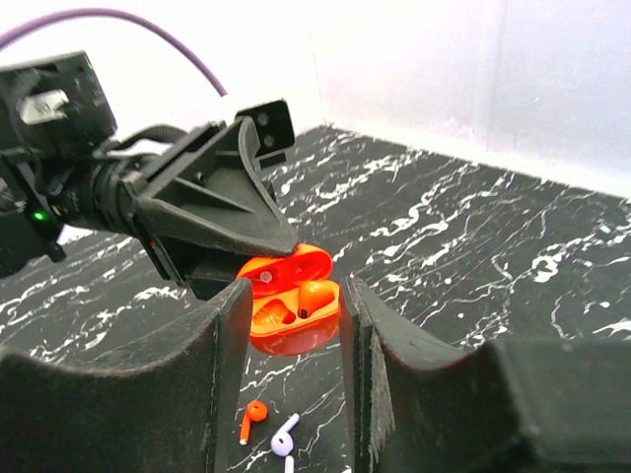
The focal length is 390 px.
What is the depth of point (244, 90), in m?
0.75
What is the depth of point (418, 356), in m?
0.07
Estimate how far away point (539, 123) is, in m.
0.54
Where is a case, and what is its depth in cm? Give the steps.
Location: (283, 281)
Opposite edges: (283, 258), (302, 353)
Apparent size = sqrt((302 - 283)^2 + (353 - 258)^2) = 97 px
Actual size: about 4.6 cm
Depth = focal length * actual size / apparent size = 390 * 4.6 / 97 = 18.5 cm
